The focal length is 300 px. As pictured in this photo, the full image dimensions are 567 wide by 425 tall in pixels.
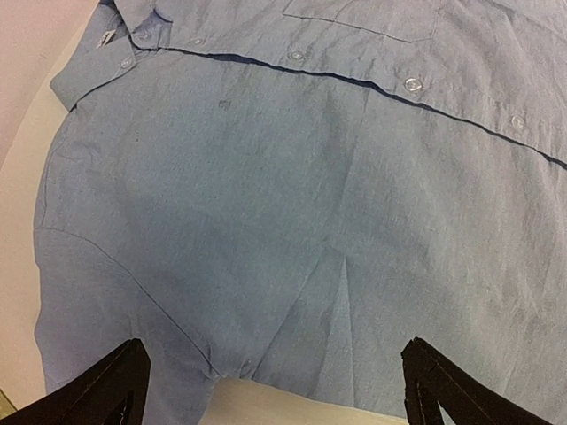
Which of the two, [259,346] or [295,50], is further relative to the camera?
[295,50]

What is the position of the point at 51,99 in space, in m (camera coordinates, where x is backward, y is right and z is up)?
(-0.269, -0.260, 0.125)

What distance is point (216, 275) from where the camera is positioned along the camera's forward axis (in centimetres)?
18.6

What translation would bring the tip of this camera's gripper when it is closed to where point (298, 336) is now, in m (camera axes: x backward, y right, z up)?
(-0.076, 0.014, -0.025)

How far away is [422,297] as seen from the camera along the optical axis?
157mm

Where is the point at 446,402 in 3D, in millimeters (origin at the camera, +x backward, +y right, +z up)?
(-62, 47, -54)

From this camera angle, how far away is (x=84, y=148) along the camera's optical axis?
0.232 m

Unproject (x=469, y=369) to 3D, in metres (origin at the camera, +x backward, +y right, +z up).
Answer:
(-0.143, 0.121, -0.102)

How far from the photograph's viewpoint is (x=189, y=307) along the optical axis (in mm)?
183

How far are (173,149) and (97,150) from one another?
0.269ft

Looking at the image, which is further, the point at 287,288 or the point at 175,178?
the point at 175,178

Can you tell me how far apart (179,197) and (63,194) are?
129 mm

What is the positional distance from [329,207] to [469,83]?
0.143 m

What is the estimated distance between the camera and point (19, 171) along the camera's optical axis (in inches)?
10.14

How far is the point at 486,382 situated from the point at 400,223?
12.4 centimetres

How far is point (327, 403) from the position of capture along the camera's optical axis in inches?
6.25

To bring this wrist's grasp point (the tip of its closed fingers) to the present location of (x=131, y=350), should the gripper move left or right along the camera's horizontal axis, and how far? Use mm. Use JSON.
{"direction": "left", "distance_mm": 47}

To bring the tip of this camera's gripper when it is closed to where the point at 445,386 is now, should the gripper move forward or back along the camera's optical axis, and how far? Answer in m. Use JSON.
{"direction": "back", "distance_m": 0.029}

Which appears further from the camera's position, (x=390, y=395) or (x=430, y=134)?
(x=430, y=134)

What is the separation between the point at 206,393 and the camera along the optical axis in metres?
0.171

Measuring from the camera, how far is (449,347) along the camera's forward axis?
148 millimetres

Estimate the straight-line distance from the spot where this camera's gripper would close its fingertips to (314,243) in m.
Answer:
0.094

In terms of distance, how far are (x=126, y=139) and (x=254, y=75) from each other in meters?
0.115

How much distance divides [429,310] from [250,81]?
197 millimetres

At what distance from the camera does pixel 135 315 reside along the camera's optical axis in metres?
0.189
